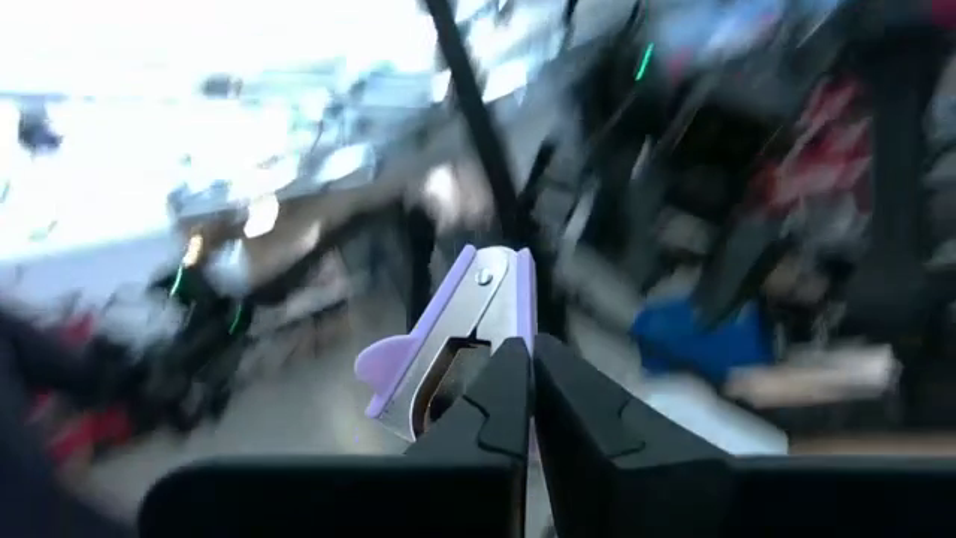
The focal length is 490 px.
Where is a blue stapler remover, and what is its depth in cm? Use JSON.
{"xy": [480, 313], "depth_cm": 12.3}
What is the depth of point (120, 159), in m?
3.28
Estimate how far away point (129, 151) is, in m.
3.29
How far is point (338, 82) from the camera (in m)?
3.67
